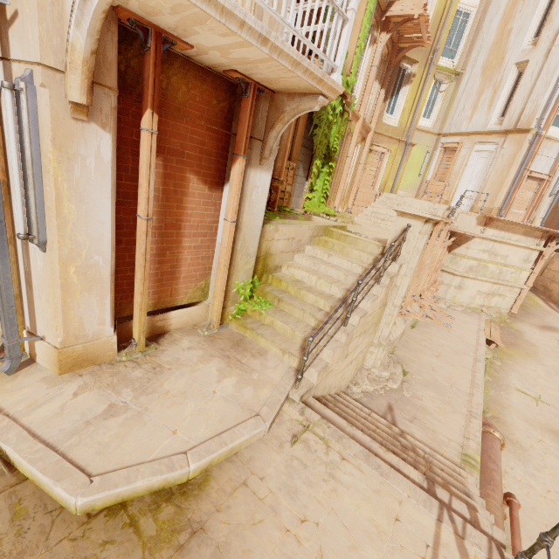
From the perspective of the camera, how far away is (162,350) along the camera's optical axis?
4.74 metres

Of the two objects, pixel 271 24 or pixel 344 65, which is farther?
pixel 344 65

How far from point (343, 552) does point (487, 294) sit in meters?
17.2

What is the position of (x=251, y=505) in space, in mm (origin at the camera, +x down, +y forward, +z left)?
(2428, 3006, 296)

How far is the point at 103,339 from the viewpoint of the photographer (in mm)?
4090

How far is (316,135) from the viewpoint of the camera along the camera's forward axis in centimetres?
1058

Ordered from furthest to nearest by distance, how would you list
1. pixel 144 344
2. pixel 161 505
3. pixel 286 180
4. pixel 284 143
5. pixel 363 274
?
1. pixel 286 180
2. pixel 284 143
3. pixel 363 274
4. pixel 144 344
5. pixel 161 505

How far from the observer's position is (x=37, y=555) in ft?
7.61

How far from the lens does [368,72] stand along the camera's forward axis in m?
12.9

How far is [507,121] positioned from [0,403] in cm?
2303

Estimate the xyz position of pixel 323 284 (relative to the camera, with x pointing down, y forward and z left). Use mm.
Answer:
(112, 6531, -1031)

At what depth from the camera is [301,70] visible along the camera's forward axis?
3.52 metres

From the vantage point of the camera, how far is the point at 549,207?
52.2 feet

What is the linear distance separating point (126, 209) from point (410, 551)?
5.38 m

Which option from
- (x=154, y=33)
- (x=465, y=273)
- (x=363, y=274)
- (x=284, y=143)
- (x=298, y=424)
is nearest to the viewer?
(x=154, y=33)

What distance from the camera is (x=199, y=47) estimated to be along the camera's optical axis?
3.38 m

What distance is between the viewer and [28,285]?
11.9ft

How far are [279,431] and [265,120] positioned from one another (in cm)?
490

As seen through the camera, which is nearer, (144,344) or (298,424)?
(298,424)

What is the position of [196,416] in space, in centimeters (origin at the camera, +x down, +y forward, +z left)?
(180, 369, 110)

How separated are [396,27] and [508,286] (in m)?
14.2

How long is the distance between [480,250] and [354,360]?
41.3 ft

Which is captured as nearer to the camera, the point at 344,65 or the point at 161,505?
the point at 161,505
